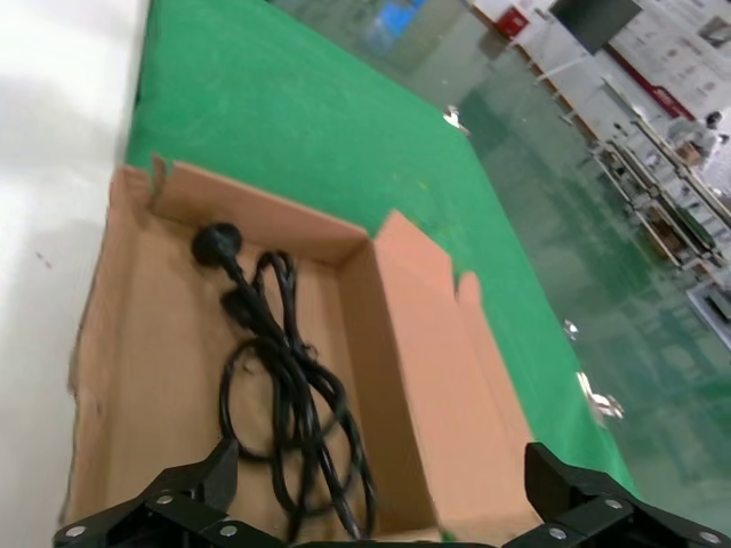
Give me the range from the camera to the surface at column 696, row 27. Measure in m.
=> 5.31
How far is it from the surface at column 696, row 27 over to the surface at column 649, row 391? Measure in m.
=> 4.91
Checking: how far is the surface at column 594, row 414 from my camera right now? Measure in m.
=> 0.58
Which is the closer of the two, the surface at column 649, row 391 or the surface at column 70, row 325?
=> surface at column 70, row 325
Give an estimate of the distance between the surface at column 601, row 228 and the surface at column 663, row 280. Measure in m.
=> 1.00
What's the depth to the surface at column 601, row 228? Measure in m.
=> 4.54
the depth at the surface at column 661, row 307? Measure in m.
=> 4.20
